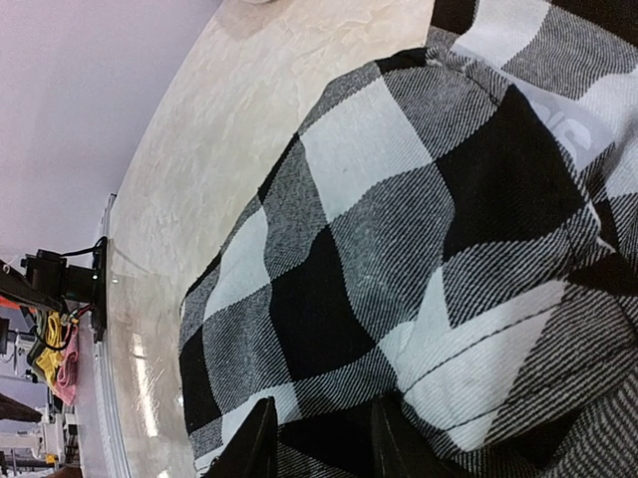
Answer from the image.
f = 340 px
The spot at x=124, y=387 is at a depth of 33.8 centimetres.
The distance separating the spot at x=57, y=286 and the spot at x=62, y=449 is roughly 72.8 centimetres.
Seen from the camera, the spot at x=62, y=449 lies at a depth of 69.1 centimetres.
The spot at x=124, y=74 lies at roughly 46.7 centimetres from the camera.
